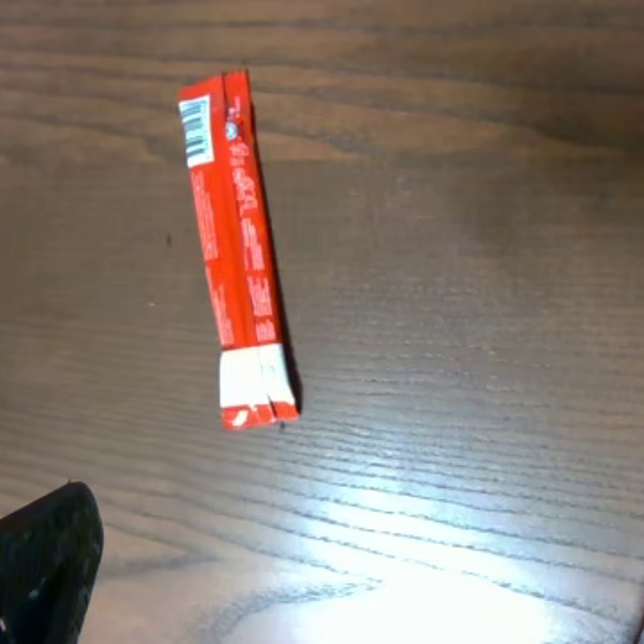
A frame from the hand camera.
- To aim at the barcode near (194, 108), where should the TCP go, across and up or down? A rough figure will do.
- left 85 millimeters; up 49 millimeters
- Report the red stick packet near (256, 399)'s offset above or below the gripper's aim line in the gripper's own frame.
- down 66 millimeters
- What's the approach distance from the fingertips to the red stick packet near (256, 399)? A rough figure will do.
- 144 millimeters
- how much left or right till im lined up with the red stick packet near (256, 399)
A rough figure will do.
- left 55 millimeters
